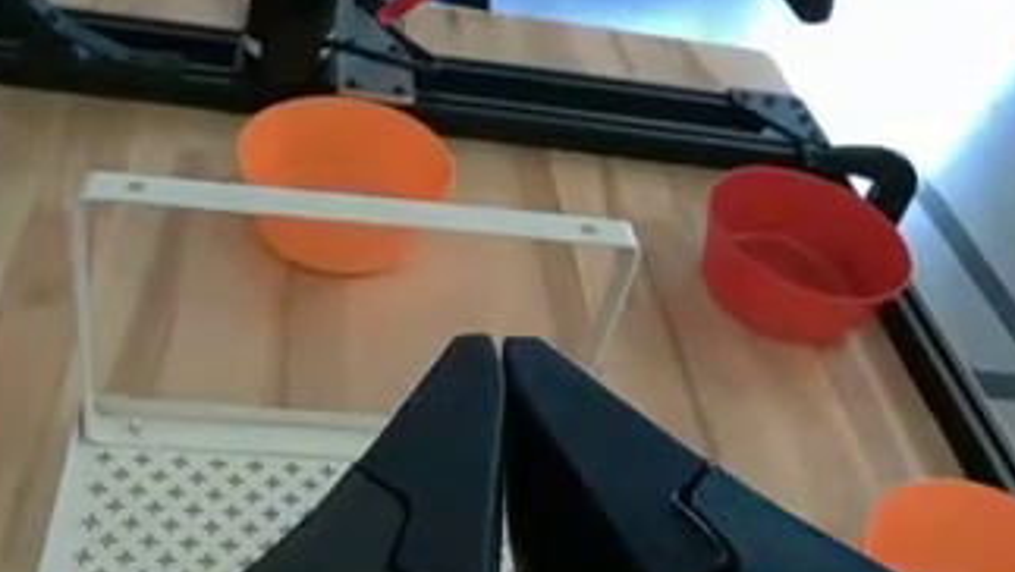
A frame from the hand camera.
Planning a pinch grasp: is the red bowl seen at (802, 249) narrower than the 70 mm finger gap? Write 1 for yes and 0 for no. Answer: 0
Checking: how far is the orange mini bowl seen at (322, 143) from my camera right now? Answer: The depth is 593 mm.
